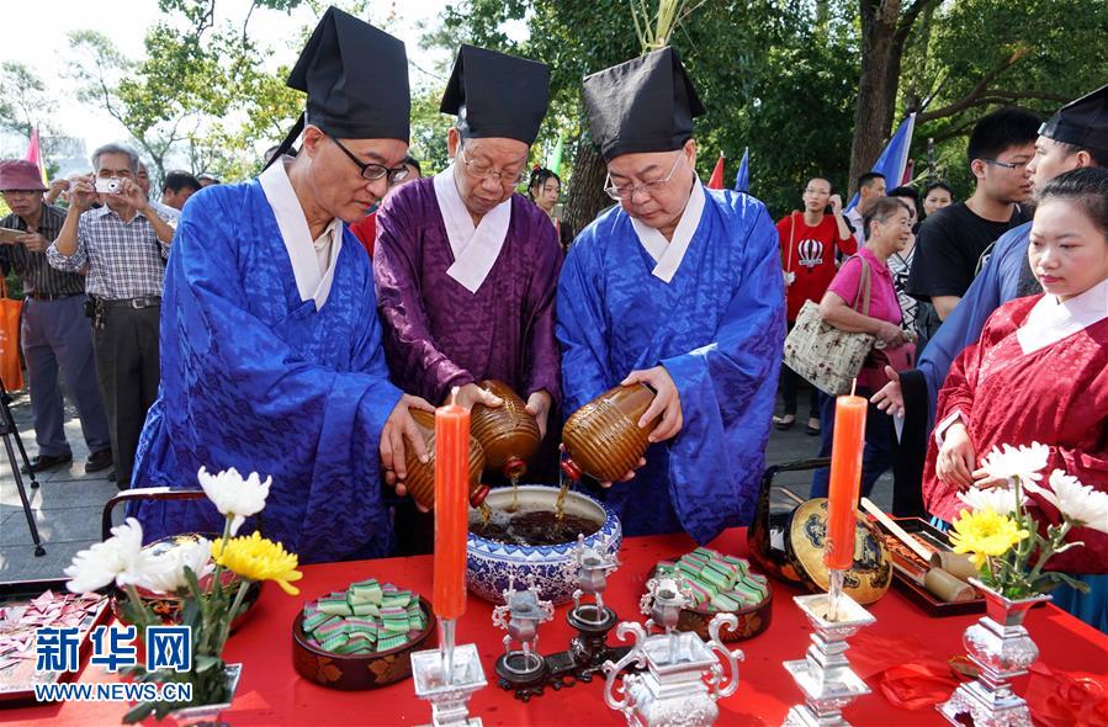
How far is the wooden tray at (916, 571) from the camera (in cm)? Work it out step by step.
Opposite edges: (895, 520), (953, 615)
Actual span ≈ 27.0 cm
Apparent span = √((953 − 895)² + (615 − 520)²) = 111 px
Focal length ≈ 750 px
Depth = focal length × actual span ÷ apparent span = 750 × 27.0 ÷ 111 = 182.4 cm
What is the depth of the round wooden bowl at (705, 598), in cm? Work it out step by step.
Opposite edges: (648, 574), (771, 613)
Actual span ≈ 26.0 cm
Apparent span = √((771 − 648)² + (613 − 574)²) = 129 px
Depth = focal length × actual span ÷ apparent span = 750 × 26.0 ÷ 129 = 151.2 cm
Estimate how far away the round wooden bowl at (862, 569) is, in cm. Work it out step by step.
Opposite edges: (824, 498), (824, 592)
Actual span ≈ 21.1 cm
Apparent span = 592 − 498 = 94 px
Depth = focal length × actual span ÷ apparent span = 750 × 21.1 ÷ 94 = 168.4 cm
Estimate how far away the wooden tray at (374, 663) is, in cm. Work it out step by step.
Opposite edges: (291, 656), (435, 638)
Actual span ≈ 25.4 cm
Apparent span = √((435 − 291)² + (656 − 638)²) = 145 px
Depth = focal length × actual span ÷ apparent span = 750 × 25.4 ÷ 145 = 131.4 cm
